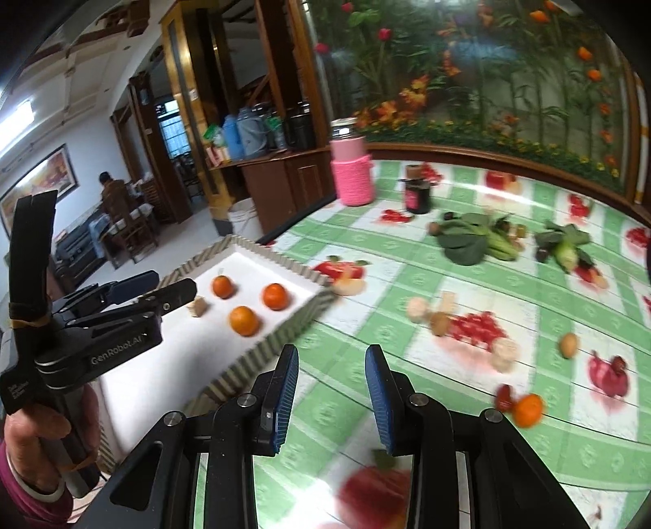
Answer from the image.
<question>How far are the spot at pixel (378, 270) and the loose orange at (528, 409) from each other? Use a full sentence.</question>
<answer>The distance separating the spot at pixel (378, 270) and the loose orange at (528, 409) is roughly 0.252m.</answer>
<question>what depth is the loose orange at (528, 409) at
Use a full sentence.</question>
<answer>The loose orange at (528, 409) appears at a camera distance of 0.137m.</answer>
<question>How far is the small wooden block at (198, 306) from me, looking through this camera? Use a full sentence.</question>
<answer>Measured from the camera, the small wooden block at (198, 306) is 0.304m away.</answer>
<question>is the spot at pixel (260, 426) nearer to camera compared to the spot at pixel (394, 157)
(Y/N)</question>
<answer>Y</answer>
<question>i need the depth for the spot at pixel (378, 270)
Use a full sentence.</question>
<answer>The spot at pixel (378, 270) sits 0.335m from the camera.</answer>
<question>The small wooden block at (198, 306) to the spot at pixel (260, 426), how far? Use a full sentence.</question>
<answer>Measured point to point, the small wooden block at (198, 306) and the spot at pixel (260, 426) are 0.279m apart.</answer>
